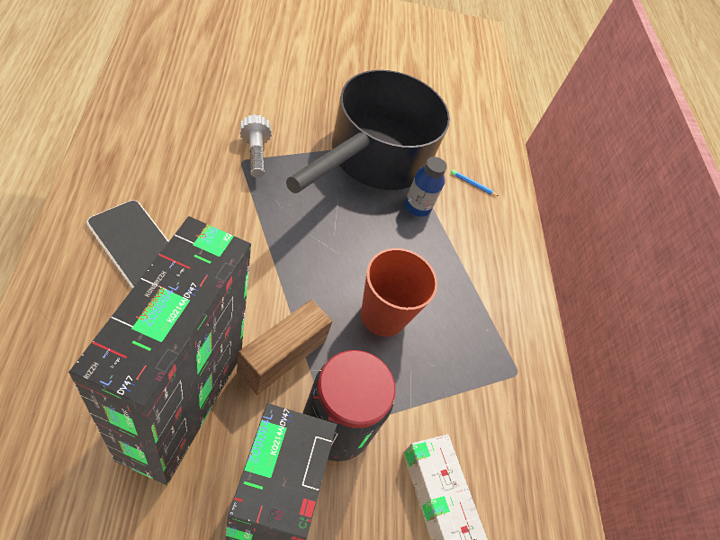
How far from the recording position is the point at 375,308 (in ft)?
2.245

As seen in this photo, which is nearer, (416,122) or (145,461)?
(145,461)

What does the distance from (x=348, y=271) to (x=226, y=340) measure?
0.849ft

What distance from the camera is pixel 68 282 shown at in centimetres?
69.3

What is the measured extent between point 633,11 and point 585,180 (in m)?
0.338

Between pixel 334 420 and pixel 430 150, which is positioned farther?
pixel 430 150

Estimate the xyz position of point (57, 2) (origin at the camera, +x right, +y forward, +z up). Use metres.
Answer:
(-1.137, 2.136, 1.005)

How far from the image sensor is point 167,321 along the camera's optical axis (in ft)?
1.448

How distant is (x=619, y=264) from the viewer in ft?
3.465

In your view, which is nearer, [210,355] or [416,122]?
[210,355]

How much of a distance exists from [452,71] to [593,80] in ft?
1.176

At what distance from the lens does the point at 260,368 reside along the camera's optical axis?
622mm

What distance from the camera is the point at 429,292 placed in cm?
69.6

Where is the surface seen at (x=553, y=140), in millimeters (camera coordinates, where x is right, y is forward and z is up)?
(471, 1381, 314)

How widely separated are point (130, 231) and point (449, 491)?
507 mm

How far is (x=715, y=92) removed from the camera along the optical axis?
2776 mm

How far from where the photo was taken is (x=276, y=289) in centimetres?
74.9
